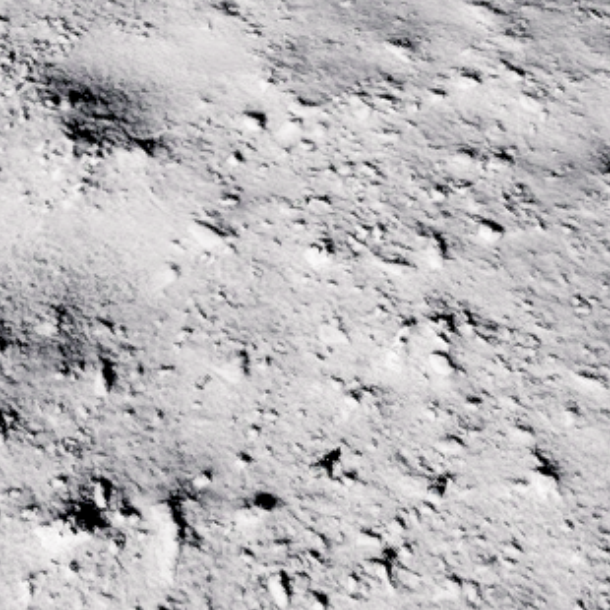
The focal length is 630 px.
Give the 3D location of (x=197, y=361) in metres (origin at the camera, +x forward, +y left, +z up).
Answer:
(1.80, 0.31, -0.16)

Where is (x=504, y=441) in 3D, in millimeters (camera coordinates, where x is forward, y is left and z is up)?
(1658, -521, -356)

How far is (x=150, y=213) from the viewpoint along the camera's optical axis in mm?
2100

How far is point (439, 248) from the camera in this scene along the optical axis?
6.54 ft

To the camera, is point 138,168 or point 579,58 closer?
point 138,168

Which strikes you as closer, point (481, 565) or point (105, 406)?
point (481, 565)

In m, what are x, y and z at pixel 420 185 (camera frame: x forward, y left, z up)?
(2.13, -0.39, 0.40)

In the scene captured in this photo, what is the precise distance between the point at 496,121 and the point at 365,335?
1020 mm

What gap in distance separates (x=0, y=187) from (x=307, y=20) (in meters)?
1.41

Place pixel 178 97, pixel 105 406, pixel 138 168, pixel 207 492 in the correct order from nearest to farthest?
pixel 207 492 → pixel 105 406 → pixel 138 168 → pixel 178 97

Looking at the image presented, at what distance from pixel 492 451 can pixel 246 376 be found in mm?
686

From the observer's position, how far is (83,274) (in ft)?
6.47

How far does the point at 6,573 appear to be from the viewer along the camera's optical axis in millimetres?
1516

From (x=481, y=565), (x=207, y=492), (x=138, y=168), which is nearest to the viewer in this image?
(x=481, y=565)

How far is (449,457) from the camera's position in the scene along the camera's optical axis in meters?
1.64

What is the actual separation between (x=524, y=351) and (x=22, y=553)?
1420 mm

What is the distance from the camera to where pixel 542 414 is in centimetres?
169

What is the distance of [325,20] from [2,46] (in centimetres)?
136

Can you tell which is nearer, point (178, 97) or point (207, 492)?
point (207, 492)

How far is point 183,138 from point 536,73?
4.46ft

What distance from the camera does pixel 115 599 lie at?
4.87 feet

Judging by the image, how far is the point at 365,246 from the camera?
200 centimetres

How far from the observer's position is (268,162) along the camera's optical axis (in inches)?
87.1
